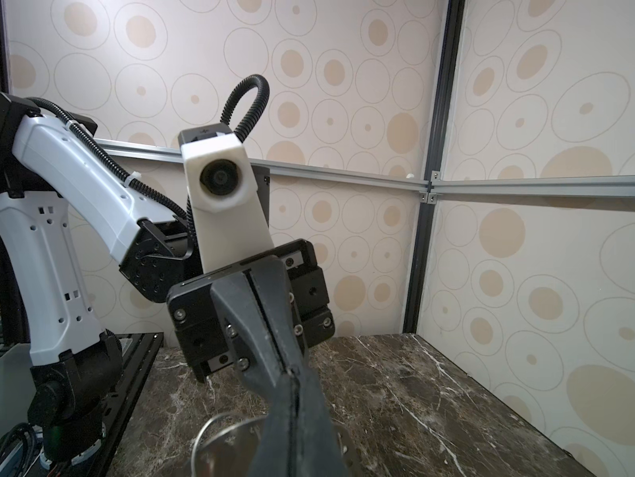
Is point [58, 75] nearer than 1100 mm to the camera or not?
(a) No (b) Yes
(b)
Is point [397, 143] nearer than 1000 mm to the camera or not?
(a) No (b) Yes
(b)
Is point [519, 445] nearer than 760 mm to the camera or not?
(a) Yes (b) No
(a)
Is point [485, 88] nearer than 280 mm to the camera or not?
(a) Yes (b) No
(b)
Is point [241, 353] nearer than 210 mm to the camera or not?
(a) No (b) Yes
(b)
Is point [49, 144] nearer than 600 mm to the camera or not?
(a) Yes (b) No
(a)
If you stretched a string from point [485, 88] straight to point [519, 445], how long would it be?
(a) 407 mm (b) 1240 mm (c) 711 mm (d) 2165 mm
(c)
